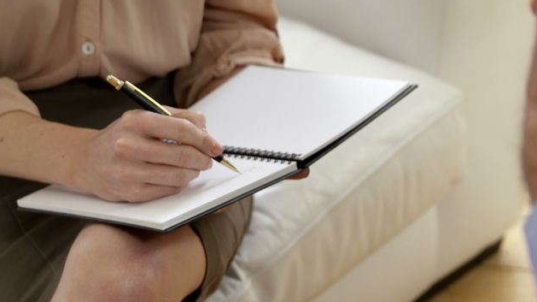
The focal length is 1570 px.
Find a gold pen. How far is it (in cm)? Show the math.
Location: (154, 108)
Edge pixels: (108, 75), (239, 172)
Span in pixels = sqrt((239 - 108)^2 + (172 - 75)^2) = 163 px
Physical span: about 13.8 cm
Depth = focal length * physical span / span in pixels = 1570 * 13.8 / 163 = 132.9 cm
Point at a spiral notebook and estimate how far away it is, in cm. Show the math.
Location: (249, 139)
Edge pixels: (20, 208), (410, 83)
Span in pixels = sqrt((410 - 20)^2 + (208 - 83)^2) = 410 px
Physical span: about 36.2 cm
Depth = focal length * physical span / span in pixels = 1570 * 36.2 / 410 = 138.6 cm
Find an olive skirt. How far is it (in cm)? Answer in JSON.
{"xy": [37, 245], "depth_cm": 139.5}
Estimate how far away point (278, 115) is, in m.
1.426
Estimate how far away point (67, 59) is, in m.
1.490
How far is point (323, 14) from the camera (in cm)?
187.5
